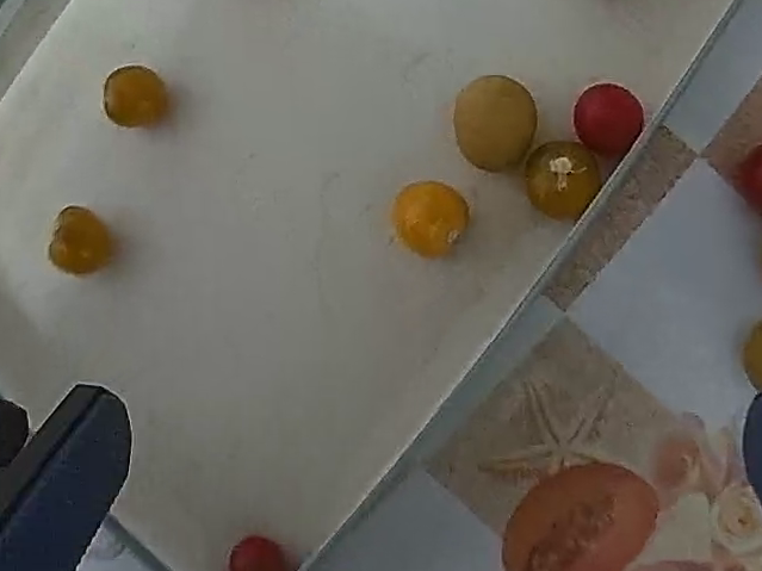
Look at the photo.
Input: Taking the round brownish-yellow fruit at pixel x=495, y=115 as reference, does the white tray at pixel x=276, y=346 lie to the right or left of it in the picture?
Output: left
Input: is the round brownish-yellow fruit at pixel x=495, y=115 more than 2 inches across
Output: No.
Input: The direction from the round brownish-yellow fruit at pixel x=495, y=115 to the white tray at pixel x=276, y=346 in the image: down or up?
Output: down
